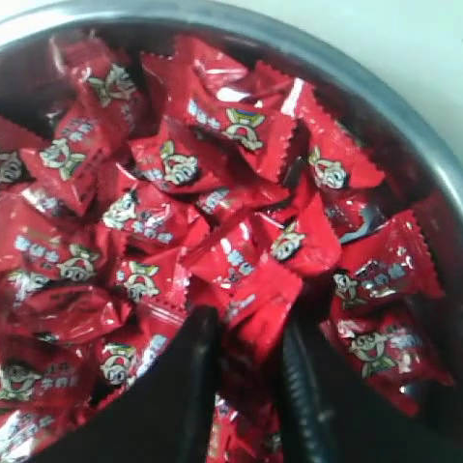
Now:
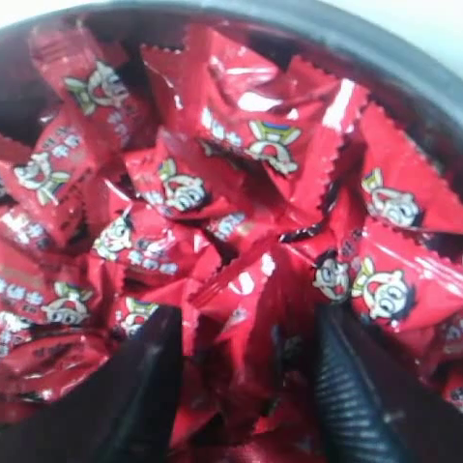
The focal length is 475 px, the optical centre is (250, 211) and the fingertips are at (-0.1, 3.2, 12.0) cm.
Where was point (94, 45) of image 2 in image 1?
[108, 51]
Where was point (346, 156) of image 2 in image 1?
[299, 136]
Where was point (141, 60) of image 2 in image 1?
[140, 64]
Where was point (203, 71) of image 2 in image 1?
[189, 71]
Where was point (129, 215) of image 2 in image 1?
[134, 191]
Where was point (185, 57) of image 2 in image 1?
[174, 61]
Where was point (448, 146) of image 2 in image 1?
[372, 129]
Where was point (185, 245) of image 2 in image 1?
[179, 217]
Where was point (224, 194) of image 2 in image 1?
[212, 170]
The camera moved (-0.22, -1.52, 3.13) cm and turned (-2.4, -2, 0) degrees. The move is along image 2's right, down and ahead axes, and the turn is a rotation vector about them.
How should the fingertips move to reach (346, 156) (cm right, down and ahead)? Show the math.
Match in image 1: (299, 136)
Lens distortion: small
With the camera's turn undone = (299, 136) rotated by (2.4, 2, 0) degrees = (316, 115)
Shift in y = 115 - 156 = -41 px
Pixels from centre = 115 - 211 = -96 px
Depth = (focal length · move down - pixels from centre · move ahead) / shift = (475 · (-1.52) - (-96) · 3.13) / (-41) = (-722 - (-300.48)) / (-41) = -421.52 / (-41) = 10.3 cm
Right of the camera = (x - centre x) · depth / focal length = (346 - 250) · 10.3 / 475 = 2.1 cm
Down from the camera = (y - centre y) · depth / focal length = (156 - 211) · 10.3 / 475 = -1.2 cm
Offset = (right, down, depth) - fingertips = (2.1, -1.2, 10.3) - (-0.1, 3.2, 12.0) = (2.2, -4.4, -1.7) cm
Would the fingertips close on that exact spot? no
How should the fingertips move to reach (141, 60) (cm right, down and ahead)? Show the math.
Match in image 1: (140, 64)
Lens distortion: small
With the camera's turn undone = (140, 64) rotated by (2.4, 2, 0) degrees = (156, 43)
Shift in y = 43 - 60 = -17 px
Pixels from centre = 43 - 211 = -168 px
Depth = (focal length · move down - pixels from centre · move ahead) / shift = (475 · (-1.52) - (-168) · 3.13) / (-17) = (-722 - (-525.84)) / (-17) = -196.16 / (-17) = 11.5 cm
Right of the camera = (x - centre x) · depth / focal length = (141 - 250) · 11.5 / 475 = -2.6 cm
Down from the camera = (y - centre y) · depth / focal length = (60 - 211) · 11.5 / 475 = -3.7 cm
Offset = (right, down, depth) - fingertips = (-2.6, -3.7, 11.5) - (-0.1, 3.2, 12.0) = (-2.5, -6.9, -0.5) cm
Would the fingertips close on that exact spot? no
